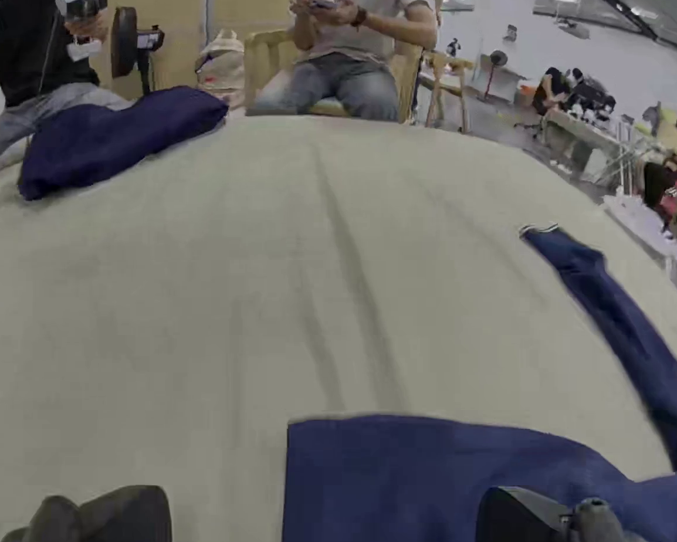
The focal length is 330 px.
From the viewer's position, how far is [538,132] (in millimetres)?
3689

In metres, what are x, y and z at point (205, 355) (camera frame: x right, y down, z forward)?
(-0.085, 0.052, 0.196)

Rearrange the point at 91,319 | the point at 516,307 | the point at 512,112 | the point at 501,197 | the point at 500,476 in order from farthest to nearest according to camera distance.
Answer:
the point at 512,112 → the point at 501,197 → the point at 516,307 → the point at 91,319 → the point at 500,476

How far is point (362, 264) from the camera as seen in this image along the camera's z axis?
284mm

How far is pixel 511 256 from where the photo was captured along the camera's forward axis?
332 millimetres

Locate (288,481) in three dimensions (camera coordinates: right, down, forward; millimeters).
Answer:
(-24, 101, 137)

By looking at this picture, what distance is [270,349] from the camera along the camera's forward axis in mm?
205

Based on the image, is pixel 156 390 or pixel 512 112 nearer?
pixel 156 390

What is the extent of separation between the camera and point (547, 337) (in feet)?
0.790

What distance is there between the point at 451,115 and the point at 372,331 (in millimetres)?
3561

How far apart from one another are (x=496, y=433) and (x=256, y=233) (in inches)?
10.12

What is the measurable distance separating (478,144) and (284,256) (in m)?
0.681

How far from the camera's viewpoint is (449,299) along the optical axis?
0.261 m

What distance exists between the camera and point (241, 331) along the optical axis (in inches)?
8.45

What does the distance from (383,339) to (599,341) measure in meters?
0.215

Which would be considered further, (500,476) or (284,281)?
(284,281)

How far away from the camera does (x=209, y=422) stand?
160 mm

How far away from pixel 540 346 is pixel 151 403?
28.2 cm

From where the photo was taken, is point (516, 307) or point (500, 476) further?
point (516, 307)

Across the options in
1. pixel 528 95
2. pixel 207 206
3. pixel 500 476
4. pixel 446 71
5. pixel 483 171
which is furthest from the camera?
pixel 528 95

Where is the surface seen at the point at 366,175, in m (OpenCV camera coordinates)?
(0.039, -0.131, 0.449)

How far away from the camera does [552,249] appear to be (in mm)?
345

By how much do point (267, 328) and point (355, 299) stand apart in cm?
7.0
